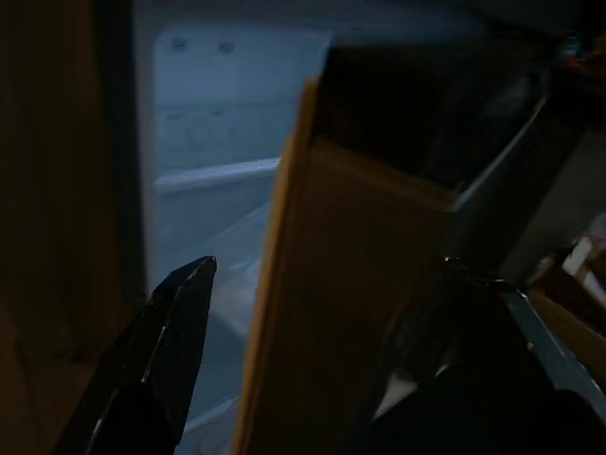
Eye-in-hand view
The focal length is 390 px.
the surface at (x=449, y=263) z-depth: 0.100 m.
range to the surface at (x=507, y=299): 0.081 m.
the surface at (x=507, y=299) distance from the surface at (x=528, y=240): 0.991 m.
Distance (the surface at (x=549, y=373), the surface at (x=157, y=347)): 0.070 m.
